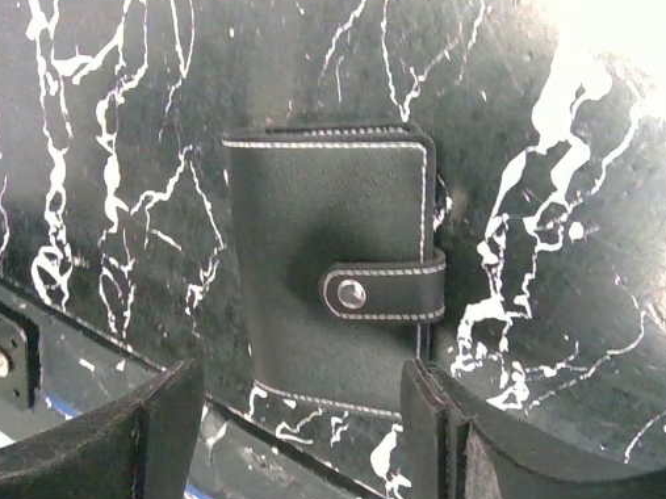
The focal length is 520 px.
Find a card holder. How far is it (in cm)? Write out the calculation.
Pixel: (342, 265)
Endpoints: (327, 129), (353, 410)
Size in pixels = sqrt((353 - 327)**2 + (410 - 129)**2) = 282 px
True size ~ 10.4 cm
Depth = focal length * true size / size in pixels = 520 * 10.4 / 282 = 19.2 cm
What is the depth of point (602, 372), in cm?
17.6
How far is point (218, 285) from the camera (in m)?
0.23
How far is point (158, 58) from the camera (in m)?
0.20
